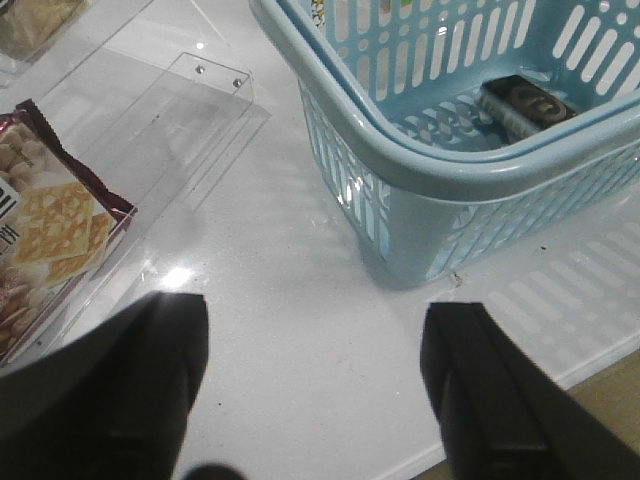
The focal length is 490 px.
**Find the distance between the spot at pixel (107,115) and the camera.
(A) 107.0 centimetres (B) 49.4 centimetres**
(B)

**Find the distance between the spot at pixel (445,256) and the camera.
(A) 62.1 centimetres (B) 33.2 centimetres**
(B)

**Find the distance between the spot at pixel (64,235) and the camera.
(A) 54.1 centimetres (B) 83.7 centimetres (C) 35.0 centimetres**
(C)

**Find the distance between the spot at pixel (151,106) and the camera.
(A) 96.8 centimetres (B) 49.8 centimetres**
(B)

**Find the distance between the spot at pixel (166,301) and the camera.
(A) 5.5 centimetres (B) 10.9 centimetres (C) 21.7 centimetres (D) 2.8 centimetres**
(B)

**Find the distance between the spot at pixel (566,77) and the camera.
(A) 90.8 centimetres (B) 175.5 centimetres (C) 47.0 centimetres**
(C)

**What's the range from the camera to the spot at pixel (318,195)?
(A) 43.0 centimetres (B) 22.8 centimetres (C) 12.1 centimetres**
(A)

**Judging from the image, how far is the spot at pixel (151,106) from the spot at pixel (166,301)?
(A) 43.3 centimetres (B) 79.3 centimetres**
(A)

